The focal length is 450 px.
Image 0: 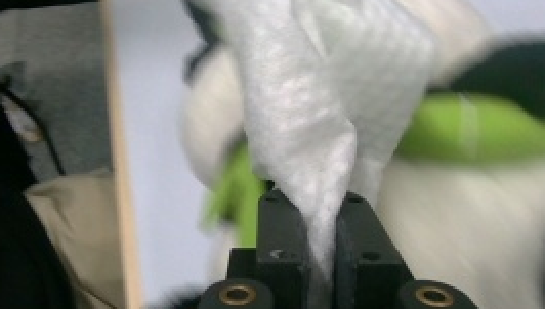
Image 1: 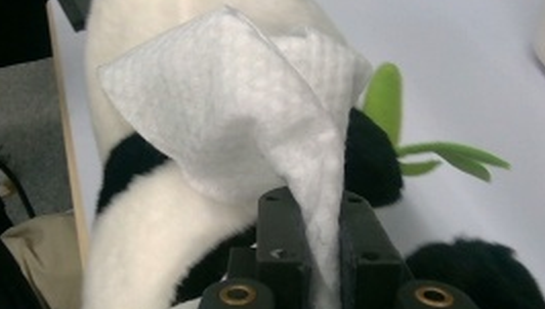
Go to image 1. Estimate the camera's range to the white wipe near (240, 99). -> It's 9.9 centimeters away.
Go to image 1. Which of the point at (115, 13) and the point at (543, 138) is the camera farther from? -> The point at (543, 138), I'd say.
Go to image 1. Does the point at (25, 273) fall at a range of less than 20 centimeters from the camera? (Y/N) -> N
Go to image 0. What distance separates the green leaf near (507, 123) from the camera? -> Roughly 11.8 centimeters from the viewpoint.
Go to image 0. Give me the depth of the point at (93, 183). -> Close to 37.7 centimeters.
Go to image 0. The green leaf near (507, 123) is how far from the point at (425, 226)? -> roughly 3.7 centimeters
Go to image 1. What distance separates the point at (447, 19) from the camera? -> That's 38.1 centimeters.
